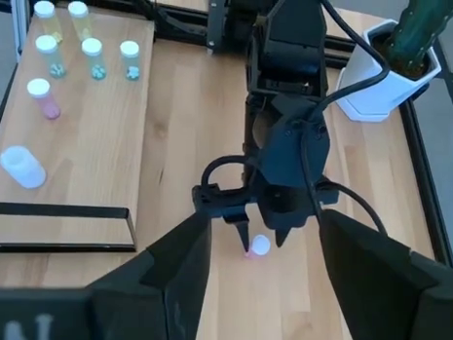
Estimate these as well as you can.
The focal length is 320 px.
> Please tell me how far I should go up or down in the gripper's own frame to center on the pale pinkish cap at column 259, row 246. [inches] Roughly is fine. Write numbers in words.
down seven inches
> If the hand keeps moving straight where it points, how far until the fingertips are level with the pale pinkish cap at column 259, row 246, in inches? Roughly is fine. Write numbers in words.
eleven inches
